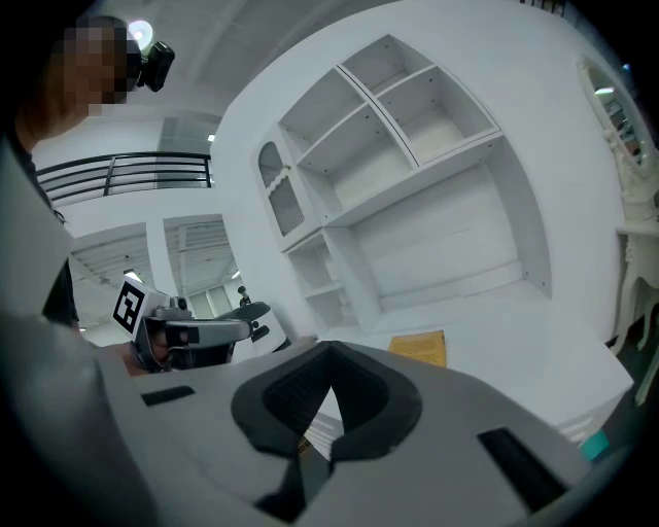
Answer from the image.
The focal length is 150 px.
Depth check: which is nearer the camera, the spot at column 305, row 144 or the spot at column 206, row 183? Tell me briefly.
The spot at column 305, row 144 is nearer the lens.
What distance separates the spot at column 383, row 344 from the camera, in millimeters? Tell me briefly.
The depth is 526 millimetres.
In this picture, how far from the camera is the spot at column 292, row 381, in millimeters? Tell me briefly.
Roughly 64 millimetres.
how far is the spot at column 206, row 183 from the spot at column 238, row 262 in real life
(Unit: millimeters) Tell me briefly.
About 1509 millimetres, straight-line.
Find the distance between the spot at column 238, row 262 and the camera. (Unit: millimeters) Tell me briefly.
It's about 1789 millimetres away.
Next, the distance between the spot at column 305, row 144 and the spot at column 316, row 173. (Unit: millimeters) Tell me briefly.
It's about 231 millimetres.
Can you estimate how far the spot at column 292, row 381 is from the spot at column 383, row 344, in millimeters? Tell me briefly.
I'd say 566 millimetres.
